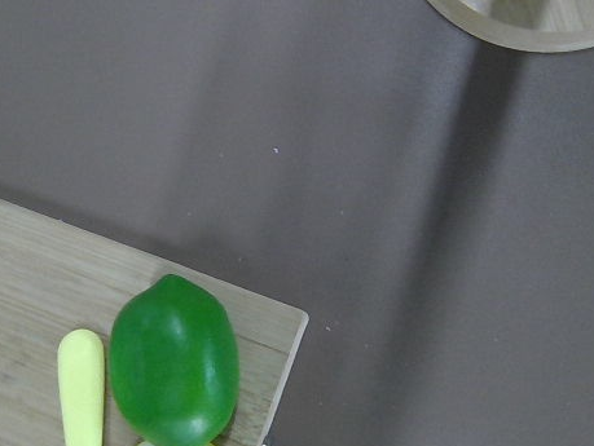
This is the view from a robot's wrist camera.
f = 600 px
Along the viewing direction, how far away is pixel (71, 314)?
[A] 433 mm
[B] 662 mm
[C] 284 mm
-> [C]
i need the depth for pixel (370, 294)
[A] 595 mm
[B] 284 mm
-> [B]
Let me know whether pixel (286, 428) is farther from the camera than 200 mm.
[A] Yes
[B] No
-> [A]
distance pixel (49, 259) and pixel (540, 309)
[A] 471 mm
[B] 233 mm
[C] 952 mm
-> [B]
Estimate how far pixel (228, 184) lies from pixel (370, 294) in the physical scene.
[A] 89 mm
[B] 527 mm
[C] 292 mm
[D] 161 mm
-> [A]
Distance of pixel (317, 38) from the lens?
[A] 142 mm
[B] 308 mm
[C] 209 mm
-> [B]
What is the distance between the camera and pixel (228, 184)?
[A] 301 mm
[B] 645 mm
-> [A]
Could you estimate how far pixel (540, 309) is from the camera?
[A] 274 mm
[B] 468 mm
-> [A]
